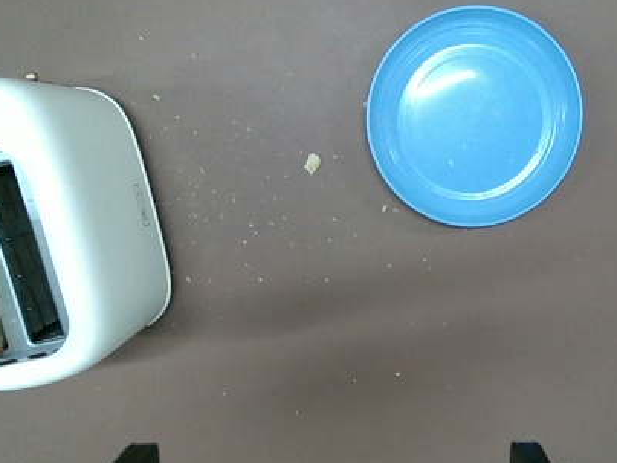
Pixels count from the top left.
Which side of the image has the blue plate near 477,103 in it, left or right?
Answer: Right.
Relative to the toaster near 38,156, which way, right or left in the camera view, is the gripper's sideways misalignment?
Answer: Right.
